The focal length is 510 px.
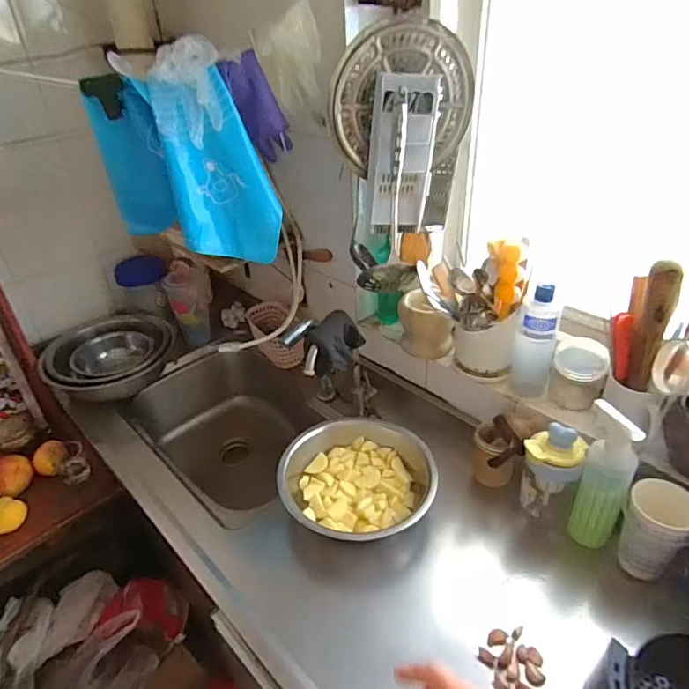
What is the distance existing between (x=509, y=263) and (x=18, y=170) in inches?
43.71

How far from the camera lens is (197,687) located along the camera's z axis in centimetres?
121.9

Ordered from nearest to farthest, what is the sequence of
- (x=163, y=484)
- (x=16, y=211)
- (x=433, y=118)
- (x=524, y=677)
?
(x=524, y=677) < (x=433, y=118) < (x=163, y=484) < (x=16, y=211)

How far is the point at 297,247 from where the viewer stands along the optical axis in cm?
114.1

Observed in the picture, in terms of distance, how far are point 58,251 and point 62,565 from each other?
2.527 feet

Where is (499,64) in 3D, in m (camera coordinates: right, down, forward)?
(0.264, -0.478, 0.868)

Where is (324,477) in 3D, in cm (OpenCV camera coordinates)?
(-3.5, 23.5, 90.2)

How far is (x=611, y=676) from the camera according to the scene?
55.8 centimetres

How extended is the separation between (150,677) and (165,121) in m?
1.196

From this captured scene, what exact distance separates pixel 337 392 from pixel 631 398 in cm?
57.2

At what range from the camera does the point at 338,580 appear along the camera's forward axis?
0.897 metres

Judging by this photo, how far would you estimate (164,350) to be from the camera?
1.238 m

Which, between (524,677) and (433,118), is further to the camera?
(433,118)

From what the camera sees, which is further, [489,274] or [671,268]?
[489,274]

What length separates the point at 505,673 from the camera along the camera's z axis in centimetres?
65.5

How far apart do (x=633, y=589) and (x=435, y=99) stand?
80.6 centimetres

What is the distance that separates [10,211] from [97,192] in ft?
0.651

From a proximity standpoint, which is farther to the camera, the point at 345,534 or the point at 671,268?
the point at 345,534

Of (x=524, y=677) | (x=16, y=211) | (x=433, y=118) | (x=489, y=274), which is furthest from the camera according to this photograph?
(x=16, y=211)

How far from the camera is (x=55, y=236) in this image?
1299mm

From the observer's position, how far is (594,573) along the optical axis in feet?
2.654

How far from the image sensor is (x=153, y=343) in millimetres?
1231

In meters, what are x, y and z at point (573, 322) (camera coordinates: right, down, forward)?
(0.421, -0.040, 0.937)
